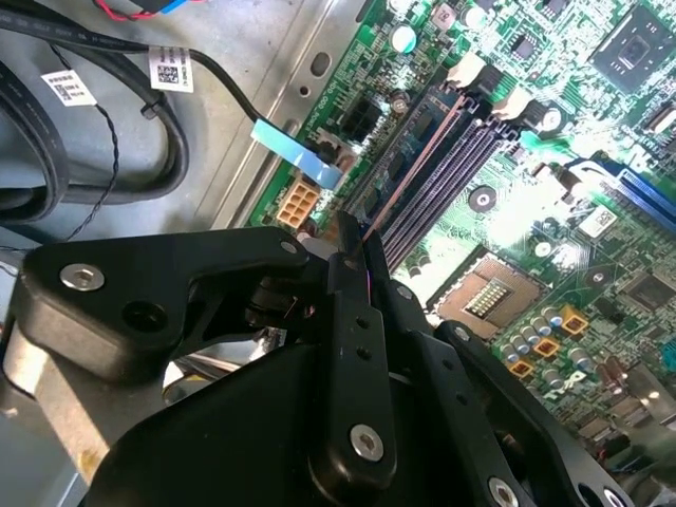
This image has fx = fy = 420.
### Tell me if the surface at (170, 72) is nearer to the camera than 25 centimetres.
Yep

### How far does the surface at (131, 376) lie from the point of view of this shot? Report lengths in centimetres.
7 centimetres

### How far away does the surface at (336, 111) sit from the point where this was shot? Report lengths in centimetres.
16 centimetres

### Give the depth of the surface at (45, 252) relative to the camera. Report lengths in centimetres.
7 centimetres

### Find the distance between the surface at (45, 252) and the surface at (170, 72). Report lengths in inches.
3 inches

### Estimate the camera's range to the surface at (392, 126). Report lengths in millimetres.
159 millimetres

